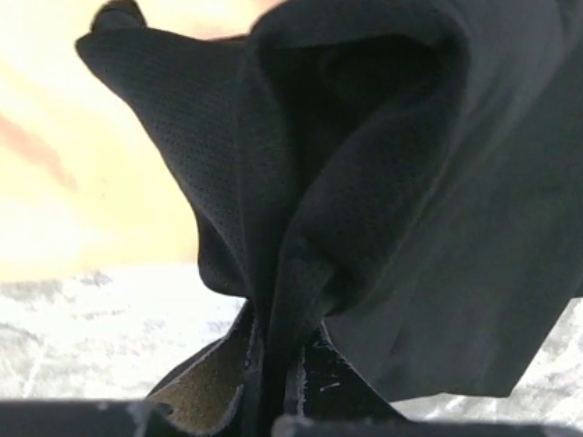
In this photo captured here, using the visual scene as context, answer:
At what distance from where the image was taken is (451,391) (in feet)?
0.909

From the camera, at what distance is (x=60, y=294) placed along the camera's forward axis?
28.9 centimetres

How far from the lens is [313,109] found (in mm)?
139

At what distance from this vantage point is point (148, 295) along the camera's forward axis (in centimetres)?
28.7

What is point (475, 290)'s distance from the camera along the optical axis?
0.823ft

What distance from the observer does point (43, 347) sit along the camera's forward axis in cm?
29.8

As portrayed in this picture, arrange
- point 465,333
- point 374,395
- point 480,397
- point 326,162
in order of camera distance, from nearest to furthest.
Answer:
point 374,395 < point 326,162 < point 465,333 < point 480,397

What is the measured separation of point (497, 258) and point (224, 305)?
0.139 m

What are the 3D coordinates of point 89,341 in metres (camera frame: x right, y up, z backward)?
(-0.110, -0.067, -0.296)

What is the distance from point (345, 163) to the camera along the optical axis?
129 mm

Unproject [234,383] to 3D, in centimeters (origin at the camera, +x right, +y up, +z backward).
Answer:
(-0.9, -2.6, -8.6)

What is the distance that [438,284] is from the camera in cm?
24.1

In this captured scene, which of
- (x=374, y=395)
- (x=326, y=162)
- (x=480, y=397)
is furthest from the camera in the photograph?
(x=480, y=397)

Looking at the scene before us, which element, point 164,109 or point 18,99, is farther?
point 18,99

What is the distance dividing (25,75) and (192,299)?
0.426 feet

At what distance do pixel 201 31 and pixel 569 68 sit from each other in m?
0.149

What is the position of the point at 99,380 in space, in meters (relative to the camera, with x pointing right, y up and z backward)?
(-0.107, -0.090, -0.302)

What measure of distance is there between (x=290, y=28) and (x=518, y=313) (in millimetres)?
200

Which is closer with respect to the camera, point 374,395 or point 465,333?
point 374,395

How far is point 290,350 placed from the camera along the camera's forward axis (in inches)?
4.05

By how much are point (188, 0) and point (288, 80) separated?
111mm

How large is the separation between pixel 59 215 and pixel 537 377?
0.845 ft

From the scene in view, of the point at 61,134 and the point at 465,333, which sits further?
the point at 465,333
